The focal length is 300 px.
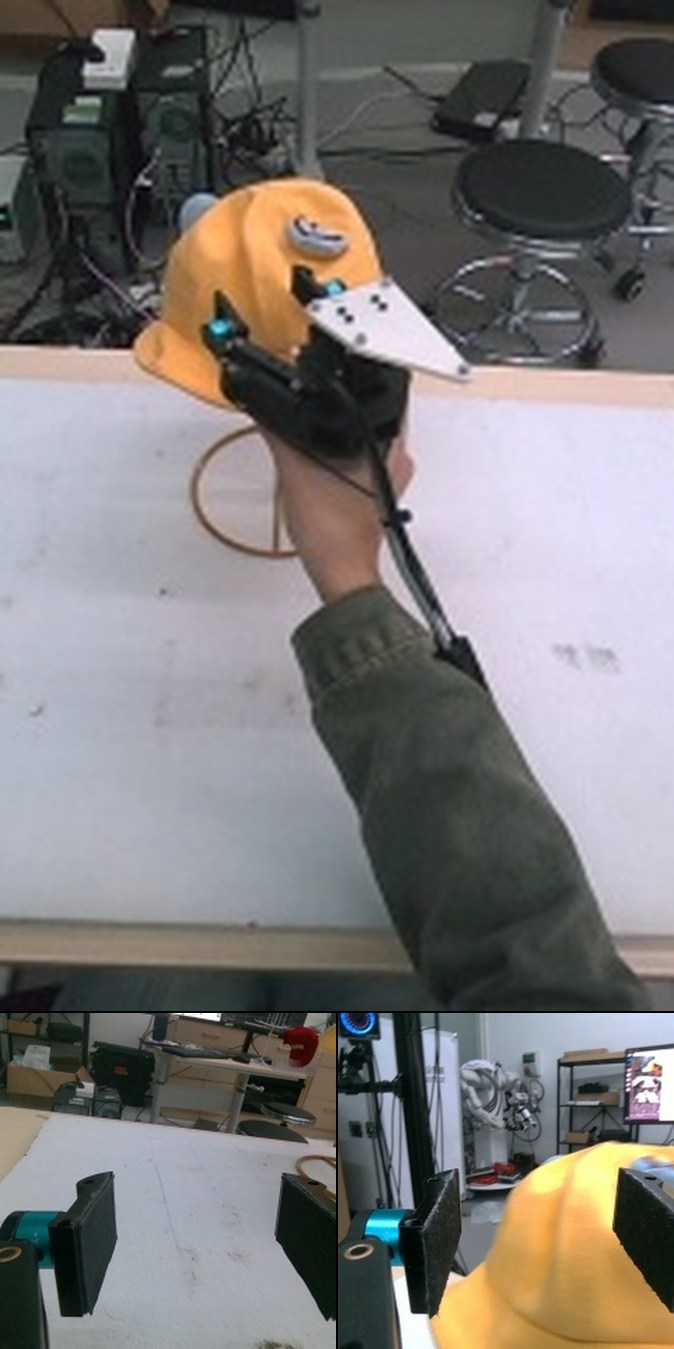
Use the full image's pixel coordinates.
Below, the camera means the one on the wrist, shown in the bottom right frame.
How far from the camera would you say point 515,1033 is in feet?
10.791

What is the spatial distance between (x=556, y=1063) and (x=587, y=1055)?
1.435ft

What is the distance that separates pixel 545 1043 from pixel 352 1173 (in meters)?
2.265

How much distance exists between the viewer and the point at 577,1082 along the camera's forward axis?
3193mm

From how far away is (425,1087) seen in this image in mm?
1238

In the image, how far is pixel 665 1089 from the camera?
1447mm

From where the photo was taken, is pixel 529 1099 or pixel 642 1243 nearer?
pixel 642 1243

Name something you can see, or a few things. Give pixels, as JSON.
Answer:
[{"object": "hat", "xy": [561, 1286]}]

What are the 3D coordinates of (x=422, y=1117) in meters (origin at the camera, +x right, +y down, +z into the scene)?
(-0.340, -0.260, 1.241)

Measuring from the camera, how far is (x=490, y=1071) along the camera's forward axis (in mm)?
2796

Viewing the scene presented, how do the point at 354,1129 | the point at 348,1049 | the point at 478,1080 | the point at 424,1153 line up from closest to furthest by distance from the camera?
the point at 348,1049
the point at 424,1153
the point at 354,1129
the point at 478,1080

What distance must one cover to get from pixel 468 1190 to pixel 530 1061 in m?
1.580

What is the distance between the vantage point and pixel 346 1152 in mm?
2032

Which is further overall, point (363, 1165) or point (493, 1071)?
point (493, 1071)

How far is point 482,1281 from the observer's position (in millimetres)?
181

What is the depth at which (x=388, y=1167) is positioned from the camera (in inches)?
47.24

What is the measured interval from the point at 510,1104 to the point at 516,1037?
821 mm

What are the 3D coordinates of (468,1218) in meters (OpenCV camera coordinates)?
(-0.287, 0.286, 2.349)
